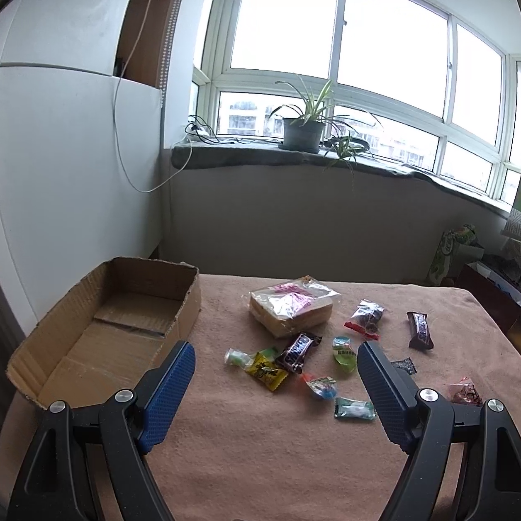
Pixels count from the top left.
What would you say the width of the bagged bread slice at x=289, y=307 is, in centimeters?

Approximately 12.3 cm

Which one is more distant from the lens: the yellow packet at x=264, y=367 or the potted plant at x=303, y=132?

The potted plant

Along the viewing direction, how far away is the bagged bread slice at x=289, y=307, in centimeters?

Approximately 33.2 cm

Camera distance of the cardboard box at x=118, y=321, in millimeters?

Approximately 310 mm

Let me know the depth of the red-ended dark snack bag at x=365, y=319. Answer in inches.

Approximately 14.1 in

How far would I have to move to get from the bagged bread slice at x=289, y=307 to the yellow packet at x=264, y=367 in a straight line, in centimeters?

Approximately 8.8 cm

